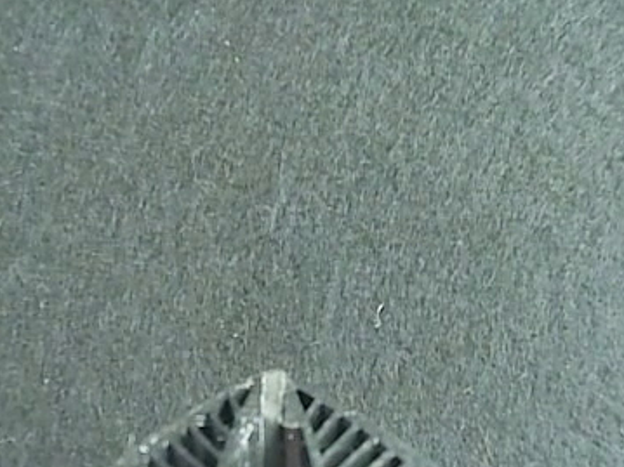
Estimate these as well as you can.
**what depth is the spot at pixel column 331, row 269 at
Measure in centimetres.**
20.0 cm or so.

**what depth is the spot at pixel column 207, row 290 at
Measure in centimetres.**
19.8 cm or so.

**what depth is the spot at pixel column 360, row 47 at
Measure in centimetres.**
21.1 cm or so.

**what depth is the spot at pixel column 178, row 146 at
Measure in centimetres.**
20.8 cm or so.

